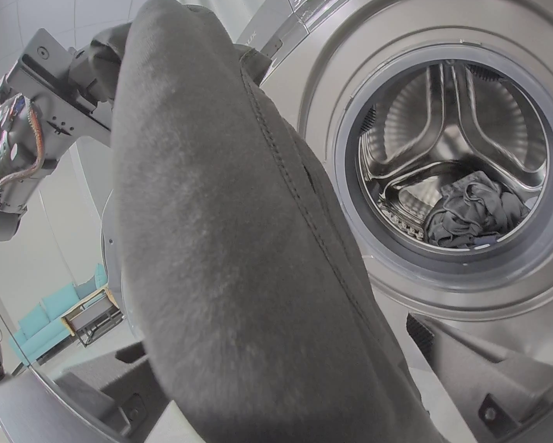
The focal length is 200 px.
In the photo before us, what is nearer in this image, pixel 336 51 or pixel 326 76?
pixel 336 51

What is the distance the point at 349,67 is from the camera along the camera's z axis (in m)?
0.21

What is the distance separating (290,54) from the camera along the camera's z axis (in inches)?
9.67

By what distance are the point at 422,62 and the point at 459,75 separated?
0.30 m

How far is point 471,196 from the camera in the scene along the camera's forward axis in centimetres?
25.3

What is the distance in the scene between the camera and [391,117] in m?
0.43

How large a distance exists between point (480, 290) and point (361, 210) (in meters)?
0.23

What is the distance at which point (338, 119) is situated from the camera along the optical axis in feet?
0.84

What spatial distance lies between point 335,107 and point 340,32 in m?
0.10

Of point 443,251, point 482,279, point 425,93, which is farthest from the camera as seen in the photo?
point 425,93

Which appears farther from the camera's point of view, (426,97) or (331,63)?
(426,97)

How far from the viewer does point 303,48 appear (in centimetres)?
22.6

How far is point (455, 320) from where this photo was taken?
0.770 ft

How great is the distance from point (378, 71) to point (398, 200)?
1.413 ft

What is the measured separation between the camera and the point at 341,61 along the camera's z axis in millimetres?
208

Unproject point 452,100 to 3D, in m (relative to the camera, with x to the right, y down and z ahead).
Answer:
(0.371, -0.263, 0.288)

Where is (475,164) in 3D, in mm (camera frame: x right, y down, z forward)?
(438, -127, 308)

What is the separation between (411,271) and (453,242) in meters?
0.10

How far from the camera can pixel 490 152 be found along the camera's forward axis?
0.27m

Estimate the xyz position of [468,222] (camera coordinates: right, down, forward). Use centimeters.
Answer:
(31.7, 0.4, 24.4)

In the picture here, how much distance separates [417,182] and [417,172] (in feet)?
0.10

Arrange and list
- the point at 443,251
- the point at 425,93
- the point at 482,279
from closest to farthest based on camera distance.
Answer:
the point at 482,279 → the point at 443,251 → the point at 425,93
